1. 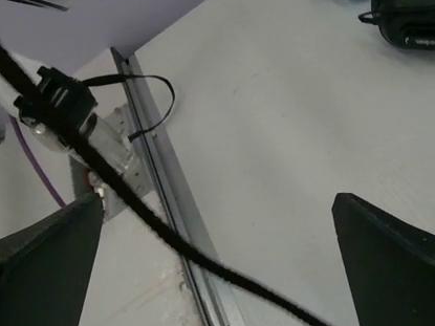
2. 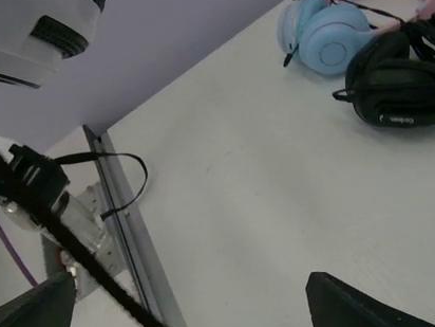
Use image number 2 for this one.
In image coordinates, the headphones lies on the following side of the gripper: right.
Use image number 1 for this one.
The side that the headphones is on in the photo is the right.
